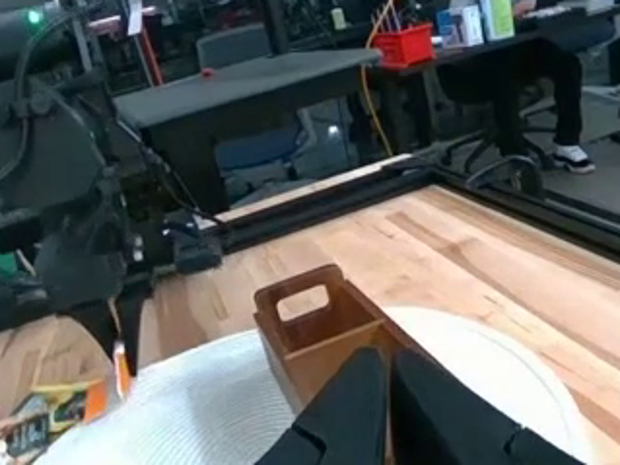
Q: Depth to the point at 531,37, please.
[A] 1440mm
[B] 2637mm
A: B
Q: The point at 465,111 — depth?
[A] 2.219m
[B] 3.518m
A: B
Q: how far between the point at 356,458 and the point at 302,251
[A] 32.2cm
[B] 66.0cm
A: B
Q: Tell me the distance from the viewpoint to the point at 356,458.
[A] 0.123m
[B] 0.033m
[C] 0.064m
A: C
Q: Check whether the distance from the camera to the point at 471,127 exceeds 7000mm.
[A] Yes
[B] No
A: B
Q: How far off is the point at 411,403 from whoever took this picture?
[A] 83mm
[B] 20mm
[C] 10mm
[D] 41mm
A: A
